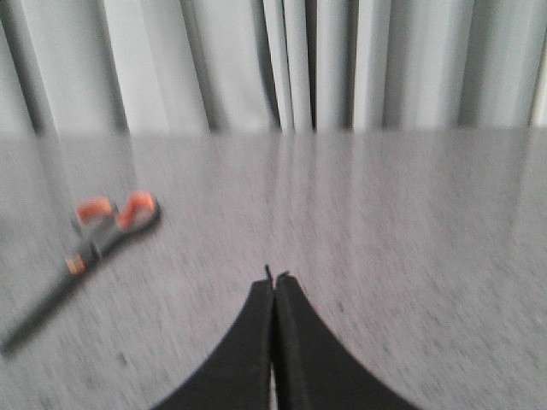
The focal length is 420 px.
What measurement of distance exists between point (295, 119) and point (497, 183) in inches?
13.13

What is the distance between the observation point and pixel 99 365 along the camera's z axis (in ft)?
0.748

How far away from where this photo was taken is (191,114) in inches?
26.27

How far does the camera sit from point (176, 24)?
2.034 feet

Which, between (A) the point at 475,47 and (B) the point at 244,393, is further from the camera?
(A) the point at 475,47

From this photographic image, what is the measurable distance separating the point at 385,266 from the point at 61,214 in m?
0.306

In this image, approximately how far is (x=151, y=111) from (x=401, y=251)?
0.481m

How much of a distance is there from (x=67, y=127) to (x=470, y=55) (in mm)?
636

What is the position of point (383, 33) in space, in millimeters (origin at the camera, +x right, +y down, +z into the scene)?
(158, -241, 626)

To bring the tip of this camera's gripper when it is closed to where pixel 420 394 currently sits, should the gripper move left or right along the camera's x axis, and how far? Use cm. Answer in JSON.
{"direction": "right", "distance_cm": 6.8}

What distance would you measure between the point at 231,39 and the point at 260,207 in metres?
0.360

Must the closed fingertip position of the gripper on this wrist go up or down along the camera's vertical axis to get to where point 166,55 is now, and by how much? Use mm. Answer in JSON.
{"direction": "up", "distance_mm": 241}

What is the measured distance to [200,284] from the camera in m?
0.292

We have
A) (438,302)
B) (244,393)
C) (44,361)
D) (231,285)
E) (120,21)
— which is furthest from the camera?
(120,21)

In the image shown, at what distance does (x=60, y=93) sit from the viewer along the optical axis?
65.5cm

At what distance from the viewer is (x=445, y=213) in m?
0.376

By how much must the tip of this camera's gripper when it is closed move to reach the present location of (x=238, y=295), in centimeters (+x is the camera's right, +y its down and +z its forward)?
(-2.6, 3.4, 16.1)

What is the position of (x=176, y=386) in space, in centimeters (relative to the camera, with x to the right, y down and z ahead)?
(-5.1, 9.6, 21.3)

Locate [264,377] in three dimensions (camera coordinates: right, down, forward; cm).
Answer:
(-0.2, 3.0, 6.9)

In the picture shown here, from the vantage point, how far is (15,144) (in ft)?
2.066

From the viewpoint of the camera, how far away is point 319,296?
27.4 cm

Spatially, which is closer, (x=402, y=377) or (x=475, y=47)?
(x=402, y=377)

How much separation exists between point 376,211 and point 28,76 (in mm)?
598

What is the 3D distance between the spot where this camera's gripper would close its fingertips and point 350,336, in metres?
0.138

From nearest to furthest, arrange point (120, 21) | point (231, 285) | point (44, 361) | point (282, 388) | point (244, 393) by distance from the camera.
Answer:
point (244, 393), point (282, 388), point (44, 361), point (231, 285), point (120, 21)

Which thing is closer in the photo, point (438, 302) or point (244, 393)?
point (244, 393)

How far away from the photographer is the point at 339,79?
660 millimetres
